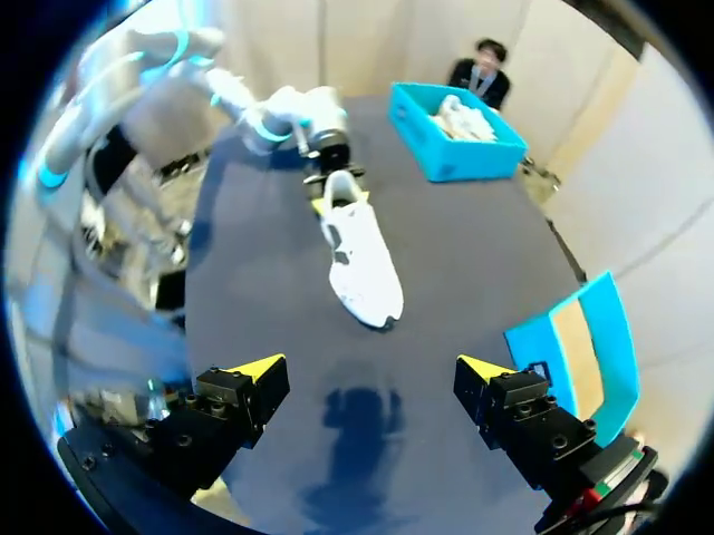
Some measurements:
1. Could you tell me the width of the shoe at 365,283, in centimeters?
About 9.6 cm, judging by the image.
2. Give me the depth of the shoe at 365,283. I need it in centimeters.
Maybe 37.5 cm.
